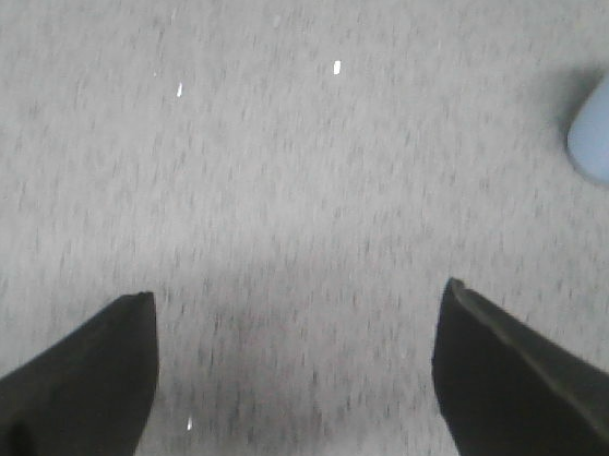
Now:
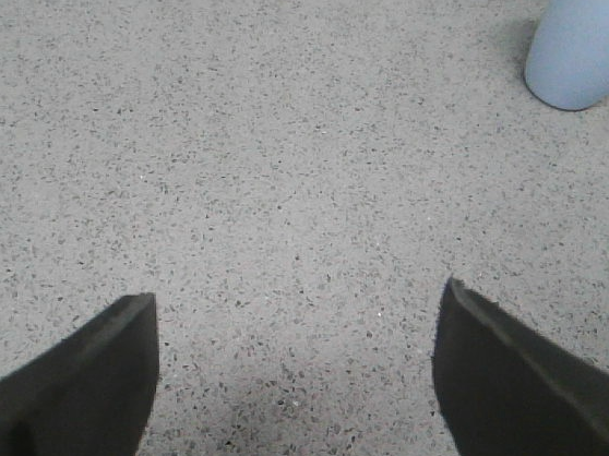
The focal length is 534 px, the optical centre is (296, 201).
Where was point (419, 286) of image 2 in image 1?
hidden
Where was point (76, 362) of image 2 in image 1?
on the gripper
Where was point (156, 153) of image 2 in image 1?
[159, 250]
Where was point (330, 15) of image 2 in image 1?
[353, 64]
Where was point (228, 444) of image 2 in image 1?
out of view
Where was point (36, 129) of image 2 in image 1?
[25, 221]
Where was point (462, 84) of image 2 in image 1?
[497, 154]
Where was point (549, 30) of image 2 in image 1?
[604, 110]
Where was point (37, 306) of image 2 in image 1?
hidden
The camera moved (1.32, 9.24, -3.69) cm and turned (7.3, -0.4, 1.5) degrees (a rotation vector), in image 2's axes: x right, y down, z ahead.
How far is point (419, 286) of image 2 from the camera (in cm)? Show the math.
Same point in image 1: hidden, so can't triangulate
Depth ≈ 28.9 cm
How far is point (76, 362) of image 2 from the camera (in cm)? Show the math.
Same point in image 1: it moves with the camera, so can't triangulate
Depth ≈ 8.3 cm
